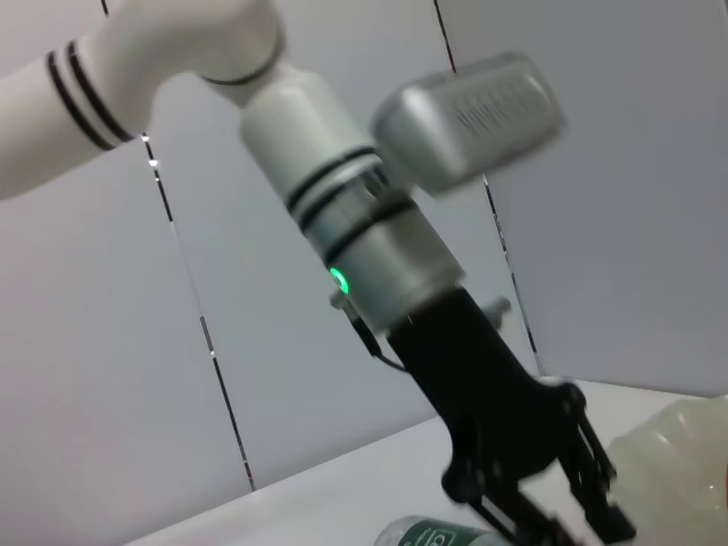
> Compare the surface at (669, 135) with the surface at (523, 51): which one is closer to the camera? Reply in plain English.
Going with the surface at (669, 135).
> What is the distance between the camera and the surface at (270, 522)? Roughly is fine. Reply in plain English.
The surface at (270, 522) sits about 693 millimeters away.
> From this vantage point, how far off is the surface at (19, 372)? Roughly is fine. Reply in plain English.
764 millimeters.
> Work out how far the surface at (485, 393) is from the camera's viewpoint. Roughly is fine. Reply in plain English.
I'd estimate 346 millimeters.
